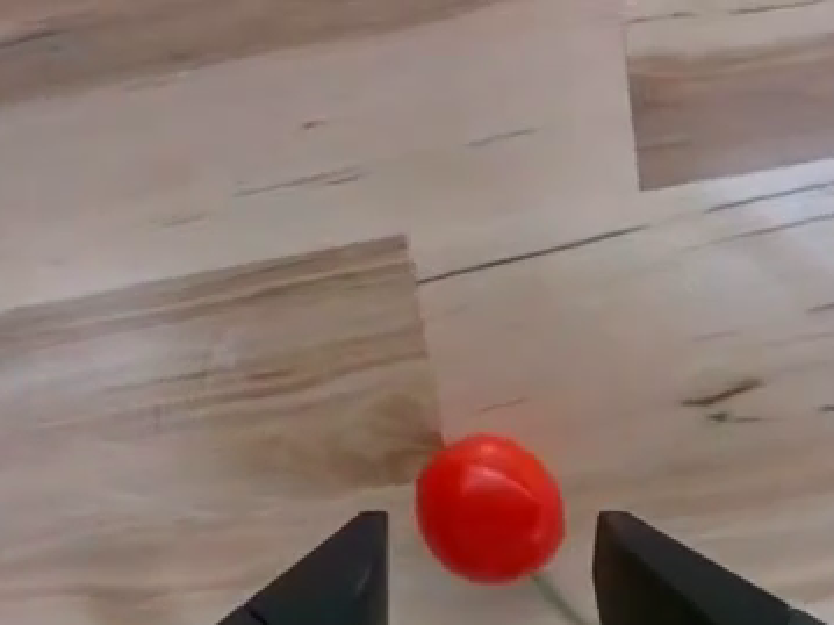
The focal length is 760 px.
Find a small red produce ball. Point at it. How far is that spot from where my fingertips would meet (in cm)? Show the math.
Where the fingertips would meet: at (507, 552), depth ≈ 11.0 cm
Small red produce ball: at (491, 519), depth ≈ 12.6 cm
Ahead = object depth − fingertip depth = 12.6 − 11.0 = 1.6 cm
Right of the fingertips ≈ -0.1 cm
Down from the fingertips ≈ -0.3 cm
Total distance = √(ahead² + right² + down²) = √(1.6² + (-0.1)² + (-0.3)²) = 1.6 cm
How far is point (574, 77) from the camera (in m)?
0.12
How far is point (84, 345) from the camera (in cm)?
13.7
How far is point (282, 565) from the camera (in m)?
0.14
